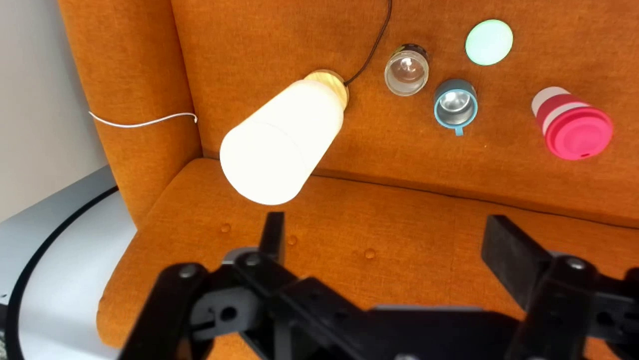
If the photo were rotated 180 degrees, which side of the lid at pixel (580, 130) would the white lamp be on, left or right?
right
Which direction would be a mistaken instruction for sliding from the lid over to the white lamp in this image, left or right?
right
